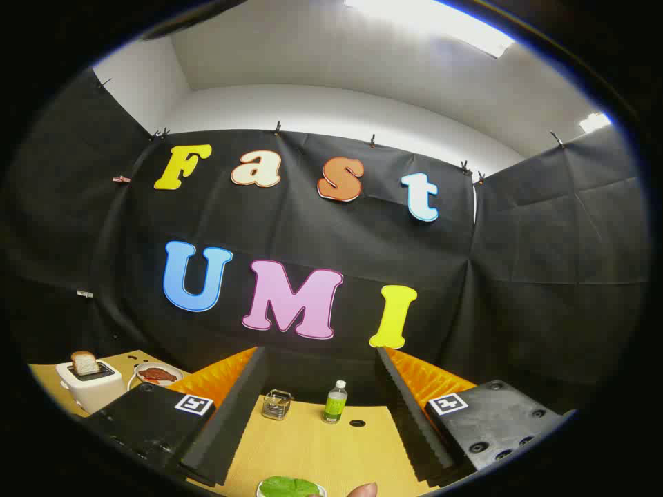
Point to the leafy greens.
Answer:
[289, 486]

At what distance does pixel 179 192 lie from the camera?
887 mm

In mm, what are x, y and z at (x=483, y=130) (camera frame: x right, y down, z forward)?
(1314, -1185, 1362)

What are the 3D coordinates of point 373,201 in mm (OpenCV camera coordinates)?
(182, -237, 955)

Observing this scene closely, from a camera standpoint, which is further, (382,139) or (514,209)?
(382,139)

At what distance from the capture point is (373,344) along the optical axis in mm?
811

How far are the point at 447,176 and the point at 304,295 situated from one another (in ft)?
3.25

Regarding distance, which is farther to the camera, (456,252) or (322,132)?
(322,132)

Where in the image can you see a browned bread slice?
(84, 361)

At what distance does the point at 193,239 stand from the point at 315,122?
1.01 m

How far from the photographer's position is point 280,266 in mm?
847

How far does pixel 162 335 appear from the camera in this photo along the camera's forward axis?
73.2 cm

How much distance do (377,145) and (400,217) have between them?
46.9 centimetres

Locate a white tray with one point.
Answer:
(258, 492)

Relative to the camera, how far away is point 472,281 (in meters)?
0.90

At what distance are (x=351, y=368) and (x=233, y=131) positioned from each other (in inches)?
56.77

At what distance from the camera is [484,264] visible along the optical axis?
885mm

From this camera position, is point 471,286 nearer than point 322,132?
Yes

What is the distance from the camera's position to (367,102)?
4.184ft

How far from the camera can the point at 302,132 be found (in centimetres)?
112.4
